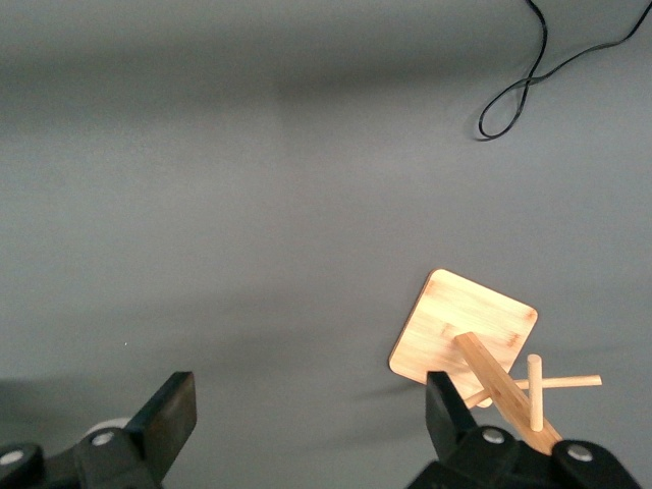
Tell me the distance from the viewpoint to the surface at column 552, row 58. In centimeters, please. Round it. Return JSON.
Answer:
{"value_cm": 50}
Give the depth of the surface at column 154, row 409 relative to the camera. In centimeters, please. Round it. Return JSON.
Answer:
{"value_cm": 12}
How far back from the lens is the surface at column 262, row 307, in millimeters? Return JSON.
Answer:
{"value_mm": 555}
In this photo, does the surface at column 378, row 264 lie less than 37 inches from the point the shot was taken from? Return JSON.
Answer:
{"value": true}
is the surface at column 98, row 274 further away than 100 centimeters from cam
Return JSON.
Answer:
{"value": false}
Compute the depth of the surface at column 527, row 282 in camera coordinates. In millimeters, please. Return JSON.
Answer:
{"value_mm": 542}
